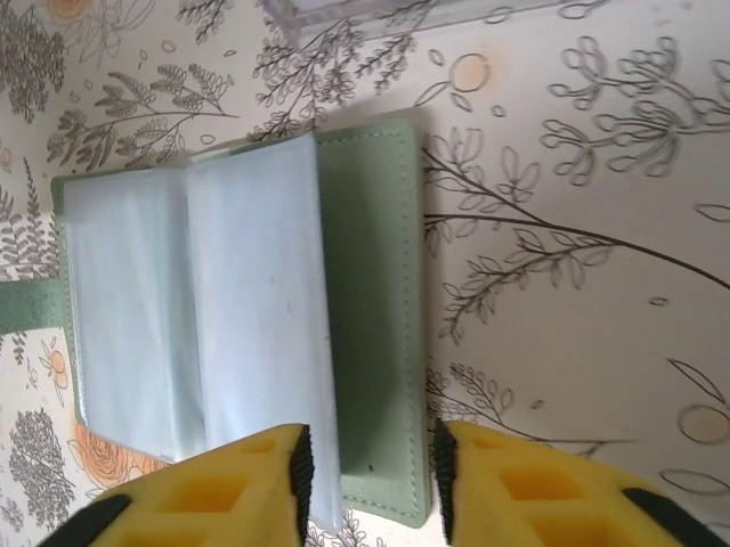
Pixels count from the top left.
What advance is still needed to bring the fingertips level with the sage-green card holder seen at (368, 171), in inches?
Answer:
The sage-green card holder seen at (368, 171): 1.9 inches.
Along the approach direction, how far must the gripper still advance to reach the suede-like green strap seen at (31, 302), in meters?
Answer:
I'd say 0.090 meters.
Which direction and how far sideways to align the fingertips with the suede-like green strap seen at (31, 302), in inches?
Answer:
Maybe 5.5 inches to the left.
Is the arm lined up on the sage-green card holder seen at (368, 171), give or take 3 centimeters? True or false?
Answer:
False.
